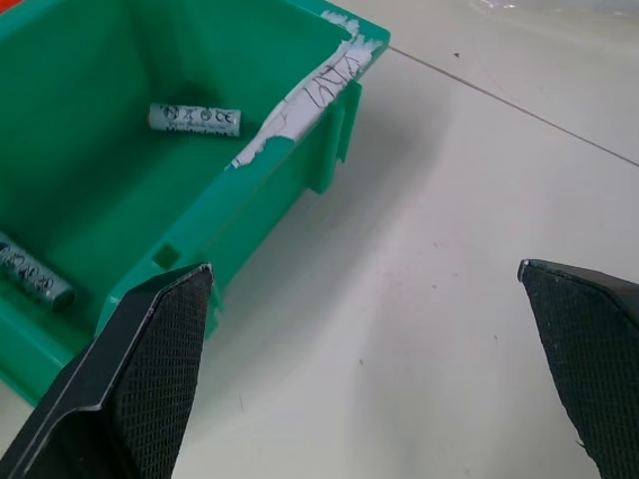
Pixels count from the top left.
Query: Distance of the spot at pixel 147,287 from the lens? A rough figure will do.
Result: 79mm
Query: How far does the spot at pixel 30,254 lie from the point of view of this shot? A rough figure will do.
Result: 195mm
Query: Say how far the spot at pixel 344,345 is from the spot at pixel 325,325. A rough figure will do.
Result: 13mm
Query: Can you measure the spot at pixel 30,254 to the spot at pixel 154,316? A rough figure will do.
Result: 164mm
